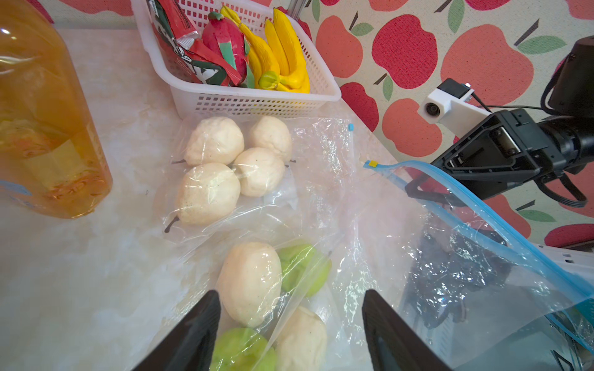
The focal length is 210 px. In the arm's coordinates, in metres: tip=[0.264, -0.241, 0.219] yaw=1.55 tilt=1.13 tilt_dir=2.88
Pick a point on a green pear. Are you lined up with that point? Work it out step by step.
Green pear: pixel (240, 345)
Going straight down, the gripper lands at: (215, 322)
Gap right in the picture ≈ 0.020 m
Gap up in the picture ≈ -0.021 m
Picture right, in the arm's axes = (cos(yaw), sin(yaw)) = (cos(1.55), sin(1.55)) = (0.021, 1.000)
Picture up, in the arm's axes = (-sin(yaw), cos(yaw)) = (-1.000, 0.021)
Move = gap right × picture right + gap up × picture up = 0.020 × (0.021, 1.000) + (-0.021) × (-1.000, 0.021) = (0.021, 0.020) m
Target = tip + move = (0.264, -0.241) + (0.021, 0.020) = (0.285, -0.221) m
Distance to move = √(0.021² + 0.020²) = 0.029 m
Lined up (within 0.02 m)? 0.029 ≥ 0.02, so no
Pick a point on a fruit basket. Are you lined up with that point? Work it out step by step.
Fruit basket: pixel (215, 94)
Going straight down, the gripper lands at: (215, 322)
Gap right in the picture ≈ -0.067 m
Gap up in the picture ≈ 0.259 m
Picture right, in the arm's axes = (cos(yaw), sin(yaw)) = (cos(1.55), sin(1.55)) = (0.021, 1.000)
Picture up, in the arm's axes = (-sin(yaw), cos(yaw)) = (-1.000, 0.021)
Move = gap right × picture right + gap up × picture up = -0.067 × (0.021, 1.000) + 0.259 × (-1.000, 0.021) = (-0.260, -0.062) m
Target = tip + move = (0.264, -0.241) + (-0.260, -0.062) = (0.004, -0.303) m
Distance to move = √((-0.260)² + (-0.062)²) = 0.267 m
Lined up (within 0.02 m)? 0.267 ≥ 0.02, so no
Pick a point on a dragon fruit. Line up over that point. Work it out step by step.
Dragon fruit: pixel (223, 39)
Going straight down, the gripper lands at: (215, 322)
Gap right in the picture ≈ -0.082 m, ignoring height (the point only appears right of the landing spot because of the viewpoint)
Gap up in the picture ≈ 0.398 m
Picture right, in the arm's axes = (cos(yaw), sin(yaw)) = (cos(1.55), sin(1.55)) = (0.021, 1.000)
Picture up, in the arm's axes = (-sin(yaw), cos(yaw)) = (-1.000, 0.021)
Move = gap right × picture right + gap up × picture up = -0.082 × (0.021, 1.000) + 0.398 × (-1.000, 0.021) = (-0.400, -0.074) m
Target = tip + move = (0.264, -0.241) + (-0.400, -0.074) = (-0.136, -0.315) m
Distance to move = √((-0.400)² + (-0.074)²) = 0.407 m
Already lined up (within 0.02 m)? 0.407 ≥ 0.02, so no
